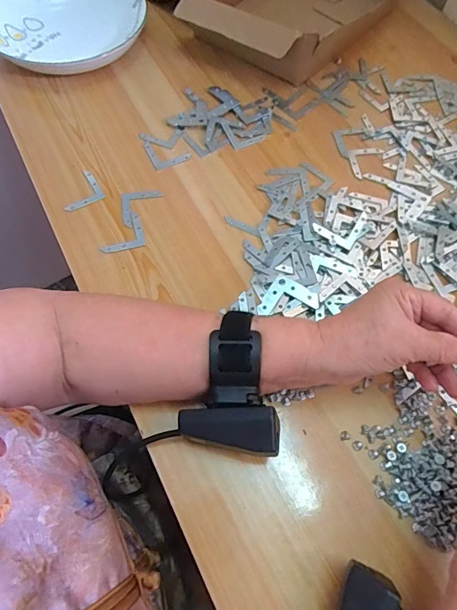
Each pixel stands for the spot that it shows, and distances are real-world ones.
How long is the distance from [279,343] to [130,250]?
190 mm

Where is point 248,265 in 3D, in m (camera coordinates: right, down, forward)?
(0.019, -0.037, 0.393)

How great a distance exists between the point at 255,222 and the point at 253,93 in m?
0.20

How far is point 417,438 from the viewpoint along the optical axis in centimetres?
32.4

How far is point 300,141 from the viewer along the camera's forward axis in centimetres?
47.4

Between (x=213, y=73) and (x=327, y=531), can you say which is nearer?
(x=327, y=531)

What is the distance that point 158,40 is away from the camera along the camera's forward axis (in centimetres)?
52.8

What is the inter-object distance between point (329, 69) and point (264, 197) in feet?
0.79

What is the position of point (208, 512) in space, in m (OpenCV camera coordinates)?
(-0.015, 0.151, 0.301)

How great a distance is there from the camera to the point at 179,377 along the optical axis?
0.952 feet

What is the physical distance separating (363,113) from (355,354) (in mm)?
355

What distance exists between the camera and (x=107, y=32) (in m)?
0.57

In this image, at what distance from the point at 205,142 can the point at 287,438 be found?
12.96 inches

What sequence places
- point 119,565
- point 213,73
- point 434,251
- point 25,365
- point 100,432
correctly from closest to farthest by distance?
point 119,565
point 25,365
point 434,251
point 100,432
point 213,73

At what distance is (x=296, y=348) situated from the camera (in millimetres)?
279

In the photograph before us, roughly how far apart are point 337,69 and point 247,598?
1.907 ft

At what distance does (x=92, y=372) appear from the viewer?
0.951 ft

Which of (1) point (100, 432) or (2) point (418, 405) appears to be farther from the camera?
(1) point (100, 432)

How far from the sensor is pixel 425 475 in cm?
31.0

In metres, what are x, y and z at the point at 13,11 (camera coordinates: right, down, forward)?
(-0.304, -0.413, 0.585)

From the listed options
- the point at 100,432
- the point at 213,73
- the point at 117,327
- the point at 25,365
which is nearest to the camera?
the point at 25,365

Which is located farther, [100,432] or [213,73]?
[213,73]

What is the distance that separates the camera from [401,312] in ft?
0.90
